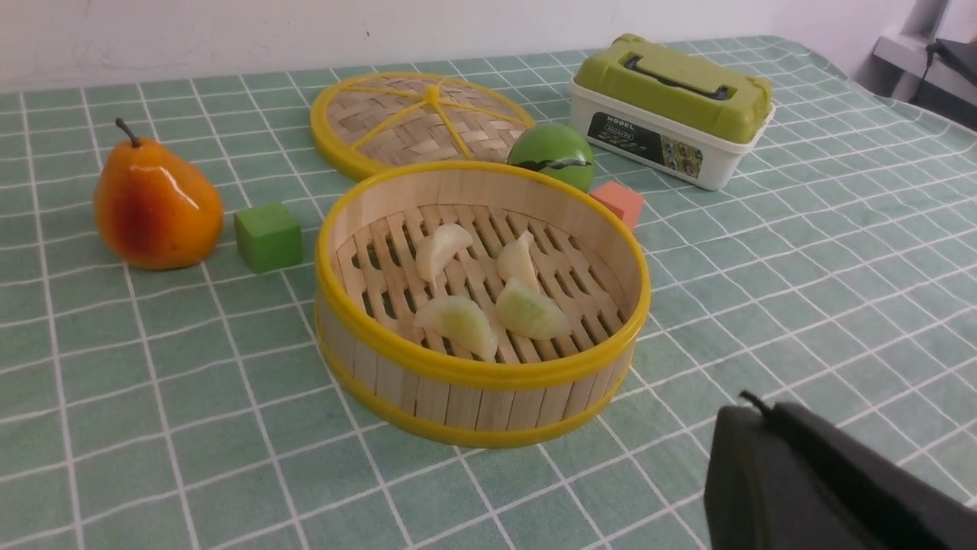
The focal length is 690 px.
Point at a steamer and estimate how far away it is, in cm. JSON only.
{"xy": [481, 367], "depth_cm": 37.5}
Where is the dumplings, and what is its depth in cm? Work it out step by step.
Pixel: (459, 320)
Endpoints: (427, 304), (498, 341)
Size in the image = √((498 − 427)² + (341 − 304)²) = 80 px
True size ≈ 5.1 cm
Distance = focal length × true size / size in the image = 690 × 5.1 / 80 = 44.0 cm
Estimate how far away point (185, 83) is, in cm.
71.4
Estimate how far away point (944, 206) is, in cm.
80.1
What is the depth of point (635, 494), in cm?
41.5
